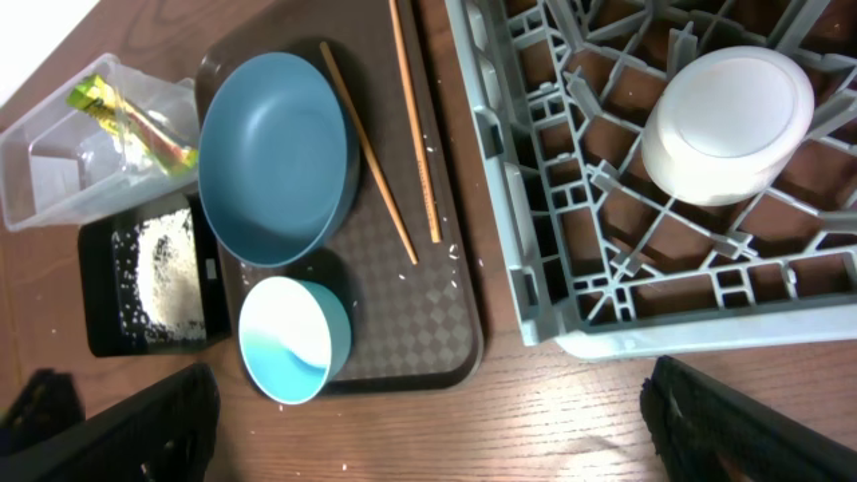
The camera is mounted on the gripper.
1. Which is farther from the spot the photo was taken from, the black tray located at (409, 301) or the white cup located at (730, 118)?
black tray
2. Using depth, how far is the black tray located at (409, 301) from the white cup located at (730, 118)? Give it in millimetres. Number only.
272
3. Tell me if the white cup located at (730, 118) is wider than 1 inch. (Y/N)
Y
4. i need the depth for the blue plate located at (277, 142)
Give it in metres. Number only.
0.459
